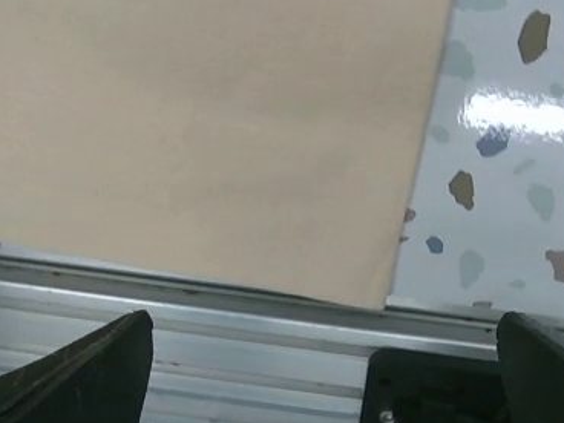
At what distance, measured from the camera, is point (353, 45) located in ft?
0.836

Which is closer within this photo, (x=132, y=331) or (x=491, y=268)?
(x=132, y=331)

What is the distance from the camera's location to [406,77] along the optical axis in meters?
0.257

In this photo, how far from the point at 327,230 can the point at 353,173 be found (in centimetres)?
3.2

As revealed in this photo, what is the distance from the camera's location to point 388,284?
0.297 metres

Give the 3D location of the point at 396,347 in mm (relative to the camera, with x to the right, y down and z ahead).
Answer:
(61, 72, 314)

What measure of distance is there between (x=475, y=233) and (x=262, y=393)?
0.498ft

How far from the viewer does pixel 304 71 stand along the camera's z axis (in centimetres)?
26.2

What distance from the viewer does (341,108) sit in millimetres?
266

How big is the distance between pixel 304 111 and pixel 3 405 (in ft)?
0.659

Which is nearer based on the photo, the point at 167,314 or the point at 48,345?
the point at 167,314

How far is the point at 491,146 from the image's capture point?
26.4 cm

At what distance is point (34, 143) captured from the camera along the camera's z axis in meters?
0.299

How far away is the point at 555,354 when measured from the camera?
10.7cm

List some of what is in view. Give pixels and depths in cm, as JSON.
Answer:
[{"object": "black bracket", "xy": [432, 414], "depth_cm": 31.7}, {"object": "cloth wrap", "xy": [134, 62], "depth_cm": 27.4}, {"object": "rail", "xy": [229, 353], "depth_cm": 33.4}]

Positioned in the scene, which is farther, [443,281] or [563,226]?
[443,281]

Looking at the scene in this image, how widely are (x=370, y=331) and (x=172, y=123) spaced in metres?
0.144

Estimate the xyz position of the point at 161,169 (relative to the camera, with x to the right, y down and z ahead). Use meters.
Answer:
(-0.056, -0.020, 0.293)
